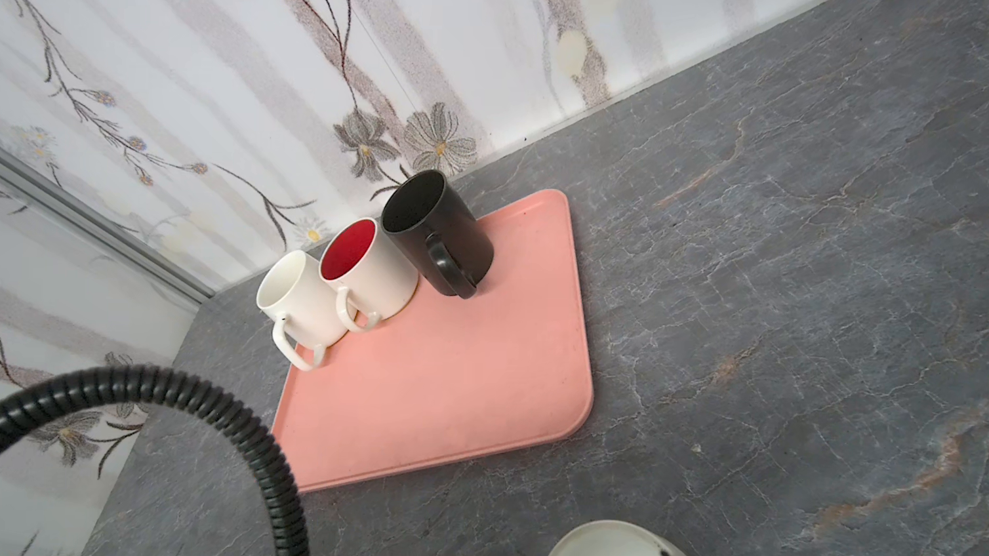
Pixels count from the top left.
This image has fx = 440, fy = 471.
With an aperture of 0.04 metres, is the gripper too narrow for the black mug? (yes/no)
yes

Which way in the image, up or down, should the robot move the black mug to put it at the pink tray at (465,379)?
down

